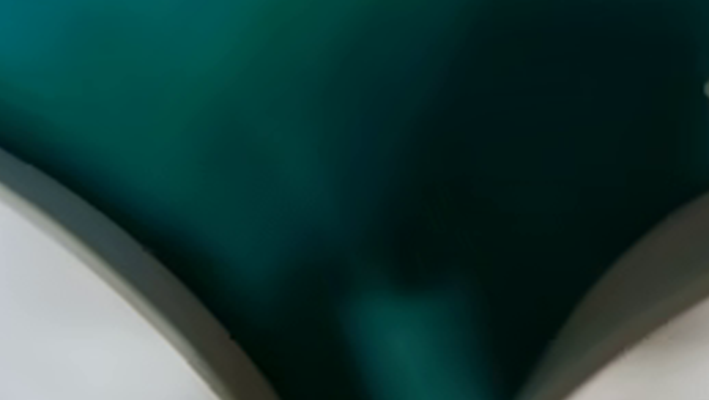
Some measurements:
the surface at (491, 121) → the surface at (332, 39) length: 2.2 centimetres
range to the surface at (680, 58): 10.1 centimetres
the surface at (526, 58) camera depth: 10.5 centimetres
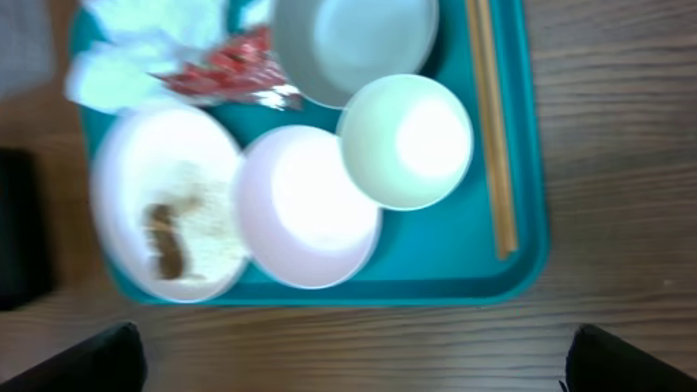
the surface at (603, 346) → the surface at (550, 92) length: 24.6 centimetres
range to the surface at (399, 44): 32.0 centimetres
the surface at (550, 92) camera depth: 29.0 centimetres
